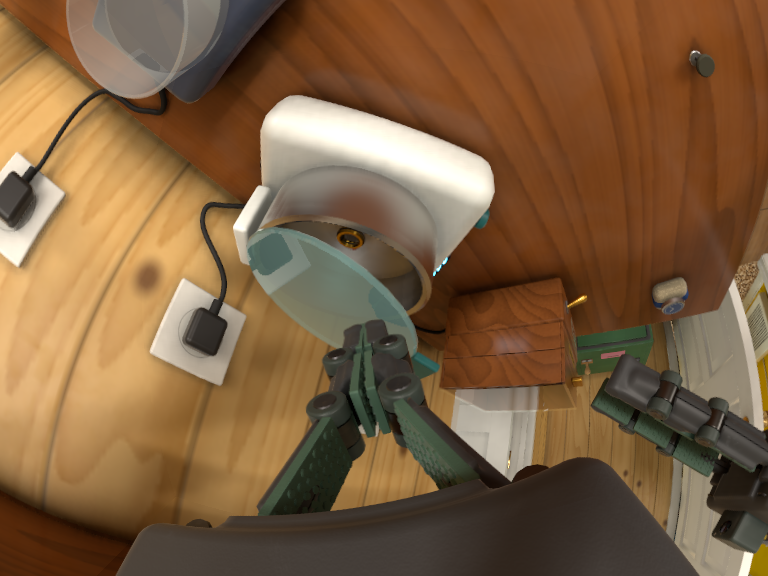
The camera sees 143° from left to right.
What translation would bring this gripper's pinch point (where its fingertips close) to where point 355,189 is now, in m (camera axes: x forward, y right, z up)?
(0.010, -0.009, 0.094)

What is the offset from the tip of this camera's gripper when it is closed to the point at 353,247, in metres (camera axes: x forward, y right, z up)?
(0.079, -0.017, 0.069)

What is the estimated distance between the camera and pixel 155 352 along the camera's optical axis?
229 mm

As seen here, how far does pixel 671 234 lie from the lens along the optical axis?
0.214m

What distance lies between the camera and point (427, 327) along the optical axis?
1.687 ft

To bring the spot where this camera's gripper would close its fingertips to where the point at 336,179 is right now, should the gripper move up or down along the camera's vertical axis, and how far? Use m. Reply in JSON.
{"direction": "up", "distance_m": 0.102}

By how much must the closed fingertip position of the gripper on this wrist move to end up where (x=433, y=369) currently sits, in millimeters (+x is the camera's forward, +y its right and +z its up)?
(31, 41, -18)

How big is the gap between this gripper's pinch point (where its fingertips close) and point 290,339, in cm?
22.8

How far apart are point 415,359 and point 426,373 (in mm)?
17

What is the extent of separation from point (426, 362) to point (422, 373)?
1.6cm

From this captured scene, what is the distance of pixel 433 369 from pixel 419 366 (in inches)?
0.40

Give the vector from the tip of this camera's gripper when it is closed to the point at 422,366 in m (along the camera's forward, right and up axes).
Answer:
(0.033, 0.034, -0.016)

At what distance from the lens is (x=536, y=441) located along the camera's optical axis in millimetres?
1269

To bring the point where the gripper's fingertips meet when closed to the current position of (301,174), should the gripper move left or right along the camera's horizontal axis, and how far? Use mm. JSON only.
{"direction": "left", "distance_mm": 48}

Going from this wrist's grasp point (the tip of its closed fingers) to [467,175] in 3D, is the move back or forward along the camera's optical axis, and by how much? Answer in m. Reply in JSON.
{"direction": "forward", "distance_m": 0.021}

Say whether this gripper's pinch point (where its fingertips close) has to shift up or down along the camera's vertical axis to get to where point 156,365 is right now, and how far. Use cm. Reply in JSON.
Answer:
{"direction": "down", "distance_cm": 3.8}

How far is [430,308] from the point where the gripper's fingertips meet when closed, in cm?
29.6

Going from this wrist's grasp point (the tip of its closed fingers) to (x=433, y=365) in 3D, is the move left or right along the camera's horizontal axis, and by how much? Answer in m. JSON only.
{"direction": "right", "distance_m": 0.041}

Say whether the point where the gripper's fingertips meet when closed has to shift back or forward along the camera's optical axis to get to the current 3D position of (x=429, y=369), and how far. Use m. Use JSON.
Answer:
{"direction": "forward", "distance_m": 0.032}

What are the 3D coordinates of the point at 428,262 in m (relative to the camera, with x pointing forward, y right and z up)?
(0.197, 0.029, 0.016)
